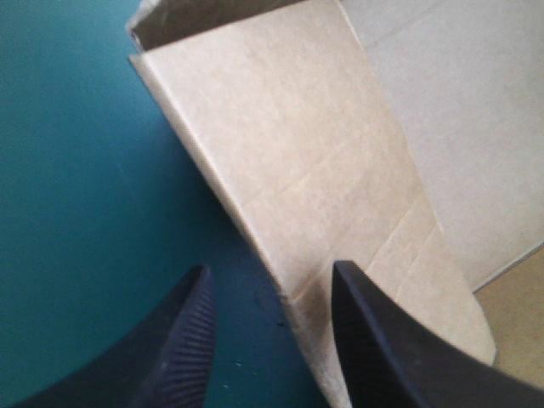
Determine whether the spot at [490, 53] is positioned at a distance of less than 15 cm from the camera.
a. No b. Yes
a. No
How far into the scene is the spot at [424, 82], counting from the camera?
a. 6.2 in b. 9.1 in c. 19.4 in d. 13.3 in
b. 9.1 in
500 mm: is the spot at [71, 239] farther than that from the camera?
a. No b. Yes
a. No
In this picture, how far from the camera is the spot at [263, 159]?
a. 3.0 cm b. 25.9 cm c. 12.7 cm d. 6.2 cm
c. 12.7 cm
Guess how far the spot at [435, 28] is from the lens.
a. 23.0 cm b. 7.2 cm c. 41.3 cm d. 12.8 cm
a. 23.0 cm
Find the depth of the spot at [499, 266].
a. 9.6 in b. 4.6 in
a. 9.6 in
